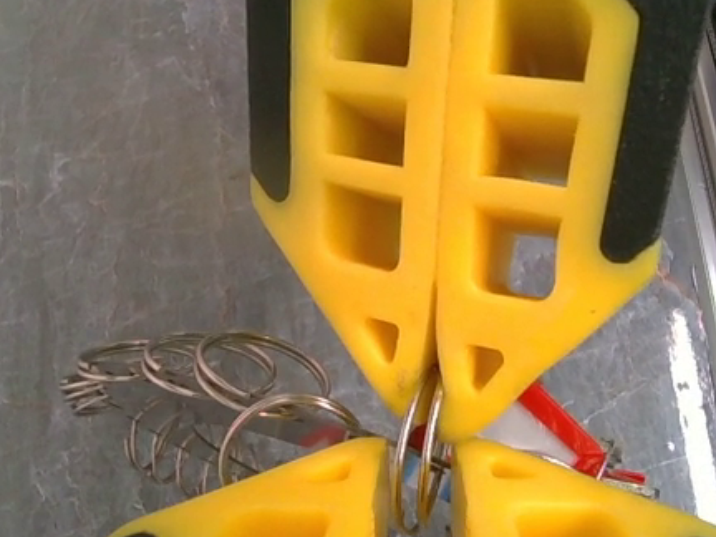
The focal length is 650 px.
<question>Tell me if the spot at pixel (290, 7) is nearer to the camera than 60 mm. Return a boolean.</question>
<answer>False</answer>
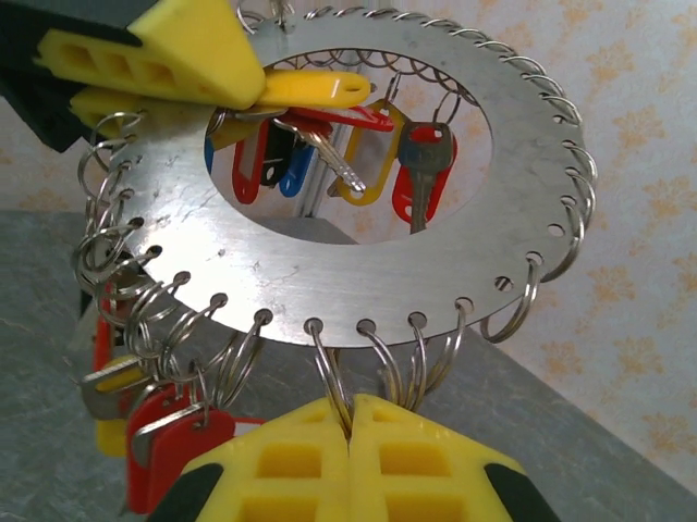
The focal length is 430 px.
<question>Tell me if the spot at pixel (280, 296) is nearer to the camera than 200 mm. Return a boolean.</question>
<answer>True</answer>
